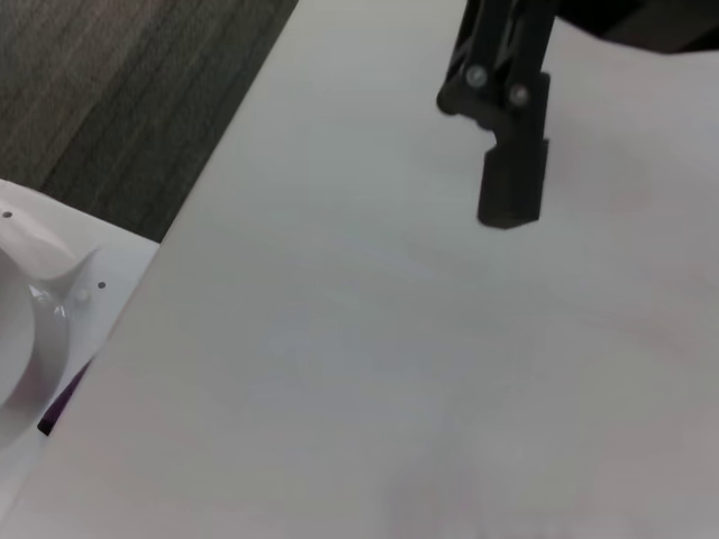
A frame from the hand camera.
**What's the depth of the spot at pixel (x=87, y=344) in this frame? Answer in a sentence.**
It's roughly 70.8 cm from the lens.

**So which is further, the spot at pixel (x=114, y=330) or the spot at pixel (x=572, y=119)? Answer in a sentence.**
The more distant is the spot at pixel (x=572, y=119).

**Which is closer to where the photo was taken from, the spot at pixel (x=426, y=469) or the spot at pixel (x=26, y=92)? Tell me briefly.**
Looks like the spot at pixel (x=426, y=469).

**What's the length of the vector from the spot at pixel (x=26, y=92) to the spot at pixel (x=264, y=189)? Tell me briefly.**
Estimated: 103.6 cm.

**Need depth of the spot at pixel (x=264, y=189) from the camera. Tell me briefly.**
Roughly 25.3 cm.

**Let me check the distance from the spot at pixel (x=572, y=119) to the spot at pixel (x=114, y=330). Answer in a sentence.**
I'd say 19.1 cm.

**Camera distance of the spot at pixel (x=103, y=401)? Tell me briefly.**
About 22.2 cm.

